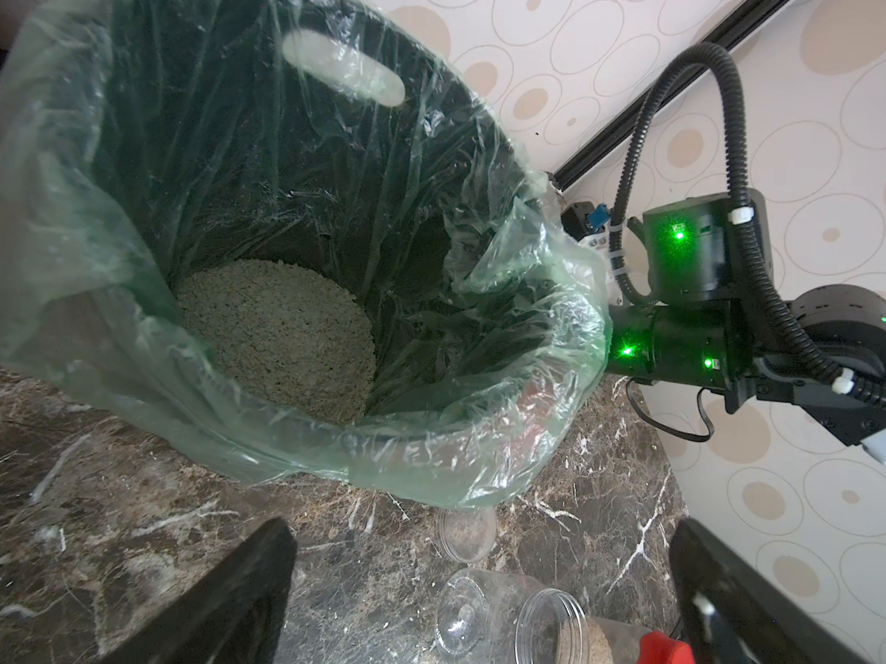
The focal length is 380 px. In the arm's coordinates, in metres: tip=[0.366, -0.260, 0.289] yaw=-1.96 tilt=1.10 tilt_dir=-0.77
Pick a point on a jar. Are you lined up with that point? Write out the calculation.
Jar: pixel (505, 620)
Spot straight below the gripper: (267, 545)
Offset right in the picture: about 0.238 m
Offset up in the picture: about -0.063 m
Picture right, in the arm's axes = (cos(yaw), sin(yaw)) = (cos(-1.96), sin(-1.96)) = (-0.379, -0.925)
Picture up, in the arm's axes = (-sin(yaw), cos(yaw)) = (0.925, -0.379)
Move = offset right * picture right + offset up * picture up = 0.238 * (-0.379, -0.925) + (-0.063) * (0.925, -0.379) = (-0.148, -0.196) m
Target = tip + move = (0.366, -0.260) + (-0.148, -0.196) = (0.218, -0.456) m
Distance to move = sqrt((-0.148)^2 + (-0.196)^2) = 0.246 m
Lined up (within 0.02 m)? 0.246 >= 0.02, so no
